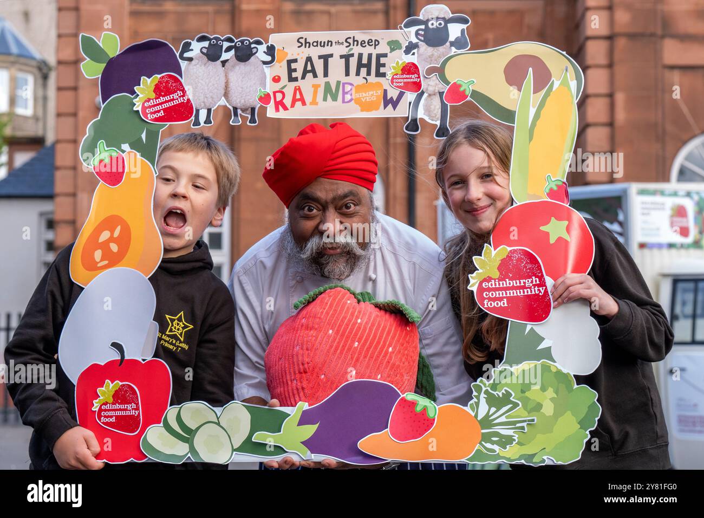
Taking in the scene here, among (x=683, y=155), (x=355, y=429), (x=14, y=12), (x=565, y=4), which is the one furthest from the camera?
(x=14, y=12)

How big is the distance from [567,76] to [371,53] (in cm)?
70

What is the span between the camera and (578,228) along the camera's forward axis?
2.66 m

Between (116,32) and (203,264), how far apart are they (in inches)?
49.2

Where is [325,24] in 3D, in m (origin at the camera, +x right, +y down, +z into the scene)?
(-0.15, -1.33, 4.34)

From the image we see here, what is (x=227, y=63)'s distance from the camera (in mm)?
2773

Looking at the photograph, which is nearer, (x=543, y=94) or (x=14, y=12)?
(x=543, y=94)

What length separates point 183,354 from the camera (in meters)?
2.69

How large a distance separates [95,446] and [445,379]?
1.25 m

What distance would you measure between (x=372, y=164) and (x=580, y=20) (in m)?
1.82

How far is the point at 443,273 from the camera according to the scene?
281cm

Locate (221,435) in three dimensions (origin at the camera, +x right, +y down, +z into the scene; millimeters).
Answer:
(-455, 616, 2654)

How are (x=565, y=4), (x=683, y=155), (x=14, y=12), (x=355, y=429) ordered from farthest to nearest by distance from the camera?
(x=14, y=12) > (x=683, y=155) > (x=565, y=4) > (x=355, y=429)

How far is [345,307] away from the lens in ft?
8.53

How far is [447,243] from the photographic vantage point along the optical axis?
290cm

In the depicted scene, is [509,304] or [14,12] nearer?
[509,304]

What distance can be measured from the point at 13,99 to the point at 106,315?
903 inches

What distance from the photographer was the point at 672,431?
557cm

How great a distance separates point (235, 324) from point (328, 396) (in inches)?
19.4

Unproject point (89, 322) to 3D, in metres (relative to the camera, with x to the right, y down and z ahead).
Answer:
(-0.94, 0.23, 2.72)

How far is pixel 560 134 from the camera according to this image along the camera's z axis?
8.83 feet

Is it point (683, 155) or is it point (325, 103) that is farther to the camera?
point (683, 155)

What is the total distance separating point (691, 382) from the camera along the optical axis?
5562 millimetres
